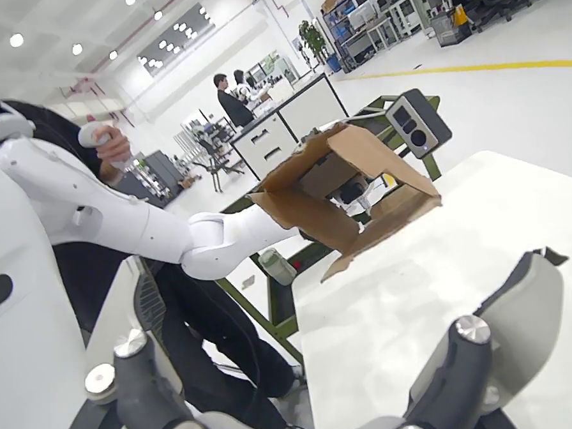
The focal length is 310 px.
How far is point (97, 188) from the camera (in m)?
0.441
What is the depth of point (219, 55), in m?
5.845
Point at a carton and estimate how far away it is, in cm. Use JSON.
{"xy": [295, 192], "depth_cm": 26.9}
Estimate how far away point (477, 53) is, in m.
3.276
